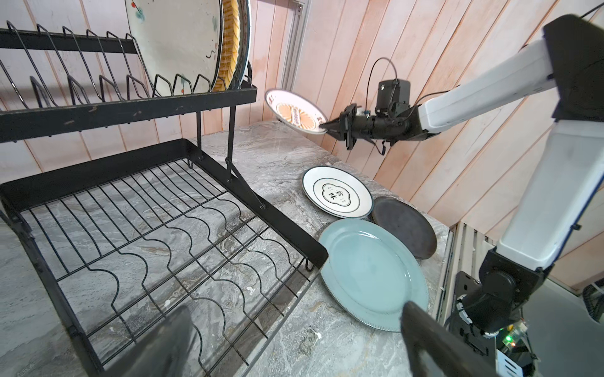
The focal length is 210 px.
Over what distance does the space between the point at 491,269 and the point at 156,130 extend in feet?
2.530

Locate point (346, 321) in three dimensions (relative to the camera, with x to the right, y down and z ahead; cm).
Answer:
(8.2, 19.5, 34.6)

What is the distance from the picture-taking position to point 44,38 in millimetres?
253

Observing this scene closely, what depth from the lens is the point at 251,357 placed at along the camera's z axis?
283 millimetres

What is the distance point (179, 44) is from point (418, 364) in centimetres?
37.3

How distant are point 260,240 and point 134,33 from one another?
35.8cm

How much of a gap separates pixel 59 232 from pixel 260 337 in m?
0.352

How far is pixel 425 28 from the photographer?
1.802 feet

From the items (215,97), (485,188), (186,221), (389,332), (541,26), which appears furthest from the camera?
(485,188)

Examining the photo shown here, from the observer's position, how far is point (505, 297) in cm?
32.9

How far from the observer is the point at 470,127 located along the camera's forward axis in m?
0.563

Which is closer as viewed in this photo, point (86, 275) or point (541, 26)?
point (86, 275)

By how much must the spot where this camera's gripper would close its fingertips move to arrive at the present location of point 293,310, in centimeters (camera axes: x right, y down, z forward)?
(-0.3, 12.3, 24.5)

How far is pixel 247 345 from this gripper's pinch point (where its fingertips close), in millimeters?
252

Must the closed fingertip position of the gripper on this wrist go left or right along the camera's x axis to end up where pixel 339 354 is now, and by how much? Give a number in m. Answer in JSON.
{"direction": "right", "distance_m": 0.065}

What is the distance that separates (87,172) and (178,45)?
27.0 centimetres

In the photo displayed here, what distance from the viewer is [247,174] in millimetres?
557

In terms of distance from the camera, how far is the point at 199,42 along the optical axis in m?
0.259

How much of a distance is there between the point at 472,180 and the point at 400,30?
439mm

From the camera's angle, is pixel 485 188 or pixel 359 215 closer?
pixel 359 215

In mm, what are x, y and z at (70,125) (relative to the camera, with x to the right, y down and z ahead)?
(-174, -50, 164)

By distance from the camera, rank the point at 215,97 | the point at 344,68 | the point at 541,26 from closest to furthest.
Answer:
the point at 215,97, the point at 541,26, the point at 344,68

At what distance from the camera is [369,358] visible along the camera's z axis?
1.040 feet

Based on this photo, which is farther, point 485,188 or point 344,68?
point 344,68

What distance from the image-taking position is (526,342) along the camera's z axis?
0.391 m

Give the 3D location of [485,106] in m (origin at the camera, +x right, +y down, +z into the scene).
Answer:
(0.302, -0.131, 0.338)

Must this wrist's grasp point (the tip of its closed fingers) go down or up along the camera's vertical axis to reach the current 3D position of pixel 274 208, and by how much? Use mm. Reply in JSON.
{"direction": "up", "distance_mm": 26}
